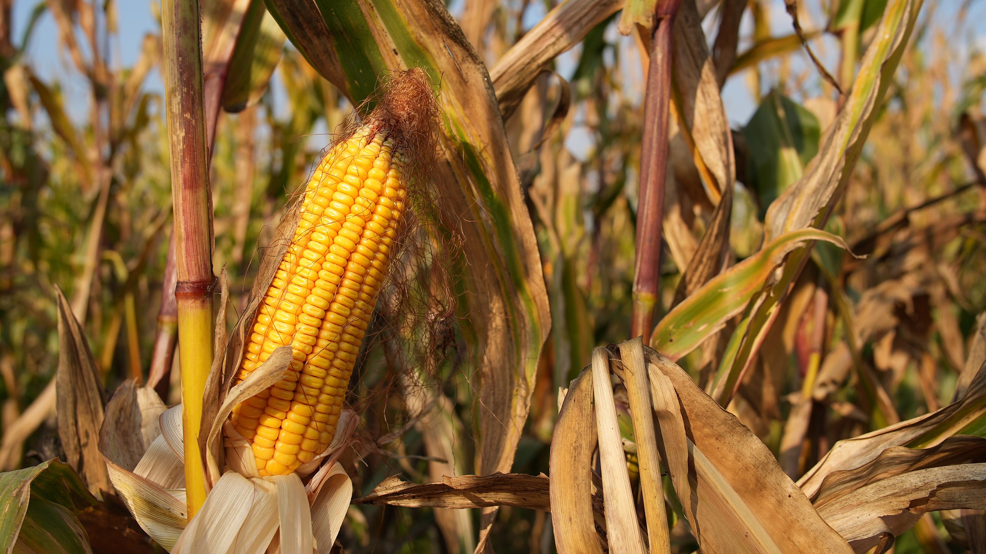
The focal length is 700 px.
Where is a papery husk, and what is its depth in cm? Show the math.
Position in the image: (236, 487)
Edges: (107, 459), (346, 509)
Size in pixels = sqrt((346 - 107)**2 + (509 - 459)**2) = 244 px
Real size ~ 10.8 cm
Depth = focal length * real size / size in pixels = 700 * 10.8 / 244 = 31.0 cm
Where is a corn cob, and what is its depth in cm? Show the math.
Position in the image: (324, 298)
Edges: (268, 472), (381, 120)
Size in pixels = sqrt((381 - 268)**2 + (472 - 120)**2) = 370 px
Real size ~ 16.5 cm
Depth = focal length * real size / size in pixels = 700 * 16.5 / 370 = 31.2 cm
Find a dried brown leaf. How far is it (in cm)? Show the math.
Position in the image: (79, 399)
Edges: (55, 285), (93, 492)
Size in pixels = sqrt((93 - 55)**2 + (492 - 285)**2) = 210 px
Real size ~ 12.4 cm
Depth = focal length * real size / size in pixels = 700 * 12.4 / 210 = 41.3 cm
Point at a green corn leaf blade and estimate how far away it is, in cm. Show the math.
Position in the image: (726, 296)
Edges: (655, 349), (816, 229)
Size in pixels = sqrt((816 - 655)**2 + (349 - 229)**2) = 201 px
Real size ~ 11.1 cm
Depth = focal length * real size / size in pixels = 700 * 11.1 / 201 = 38.7 cm
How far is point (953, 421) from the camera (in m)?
0.35
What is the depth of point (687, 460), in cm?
29.8
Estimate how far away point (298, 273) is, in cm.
31.1
